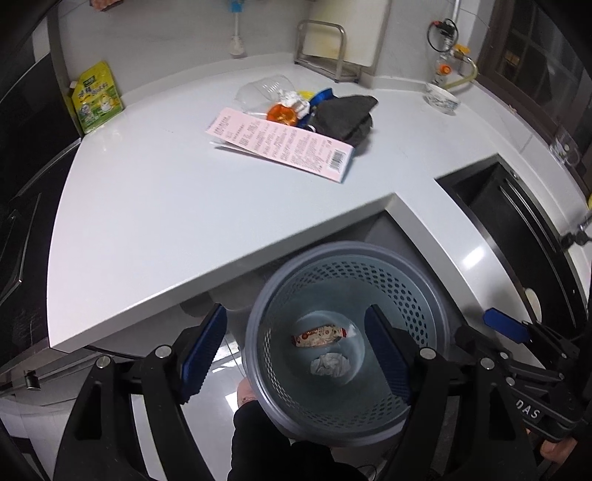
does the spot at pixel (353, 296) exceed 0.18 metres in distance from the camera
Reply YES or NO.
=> YES
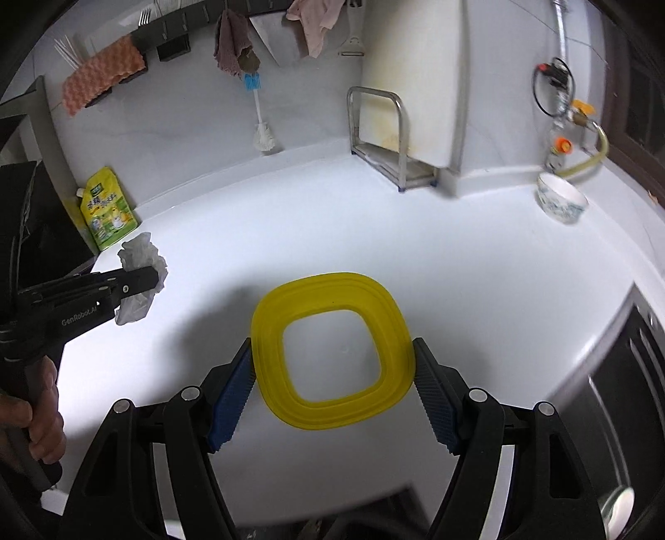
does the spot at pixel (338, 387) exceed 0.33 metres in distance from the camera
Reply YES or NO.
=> NO
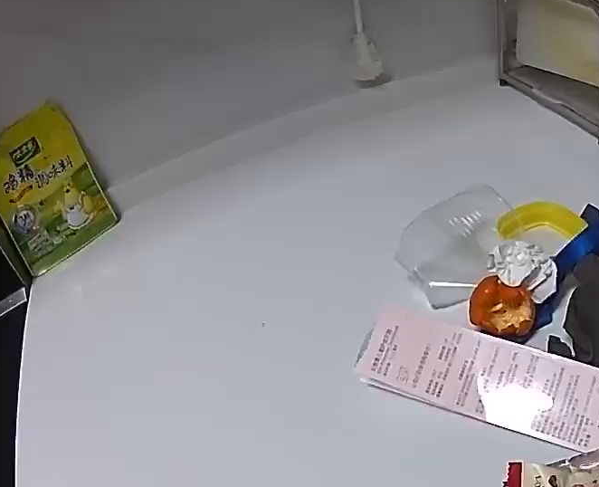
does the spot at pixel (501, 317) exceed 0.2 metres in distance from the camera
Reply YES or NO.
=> YES
